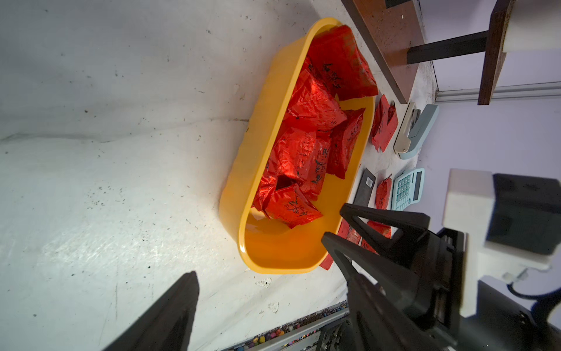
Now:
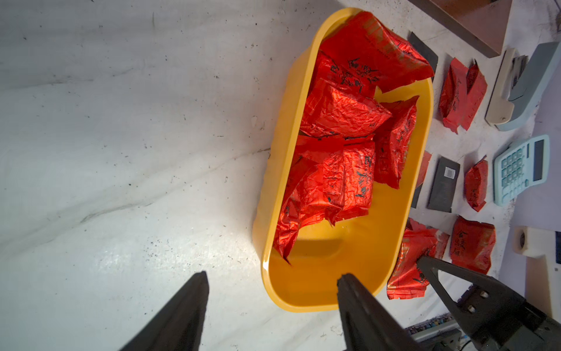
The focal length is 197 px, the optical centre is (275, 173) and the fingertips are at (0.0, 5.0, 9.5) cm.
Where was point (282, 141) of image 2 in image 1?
[265, 115]
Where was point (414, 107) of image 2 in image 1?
[361, 116]
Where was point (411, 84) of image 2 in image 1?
[361, 98]
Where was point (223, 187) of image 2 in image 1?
[194, 145]
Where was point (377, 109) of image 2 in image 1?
[339, 110]
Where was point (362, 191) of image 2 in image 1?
[317, 178]
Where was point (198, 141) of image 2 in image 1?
[178, 89]
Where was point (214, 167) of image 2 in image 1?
[189, 121]
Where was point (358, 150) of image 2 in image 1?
[319, 142]
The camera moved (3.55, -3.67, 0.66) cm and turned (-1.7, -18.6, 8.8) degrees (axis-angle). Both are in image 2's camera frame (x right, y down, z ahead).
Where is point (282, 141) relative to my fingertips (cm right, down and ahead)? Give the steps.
Match in image 1: (265, 115)
Lens distortion: small
Without the rotation = (265, 115) rotated by (1.7, 18.6, -8.8) degrees = (320, 104)
Shift in x = 320 − 282 = 38 px
Pixels from centre = 320 − 275 = 45 px
Depth = (focal length × move right − pixels from centre × move ahead) ÷ shift = (197 × 3.55 − 45 × 0.66) ÷ 38 = (699.35 − 29.7) ÷ 38 = 669.65 ÷ 38 = 17.6 cm
Right of the camera ≈ 0.6 cm
Down from the camera ≈ -2.6 cm
From the fingertips = (right, down, depth) − fingertips = (0.6, -2.6, 17.6) − (0.0, 5.0, 9.5) = (0.6, -7.6, 8.1) cm
Between the fingers? no
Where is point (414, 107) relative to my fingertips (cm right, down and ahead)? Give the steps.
Match in image 1: (361, 116)
Lens distortion: small
Without the rotation = (361, 116) rotated by (1.7, 18.6, -8.8) degrees = (441, 75)
Shift in y = 75 − 107 = -32 px
Pixels from centre = 75 − 173 = -98 px
Depth = (focal length × move down − pixels from centre × move ahead) ÷ shift = (197 × (-3.67) − (-98) × 0.66) ÷ (-32) = (-722.99 − (-64.68)) ÷ (-32) = -658.31 ÷ (-32) = 20.6 cm
Right of the camera ≈ 14.5 cm
Down from the camera ≈ -6.4 cm
From the fingertips = (right, down, depth) − fingertips = (14.5, -6.4, 20.6) − (0.0, 5.0, 9.5) = (14.5, -11.4, 11.1) cm
Between the fingers? no
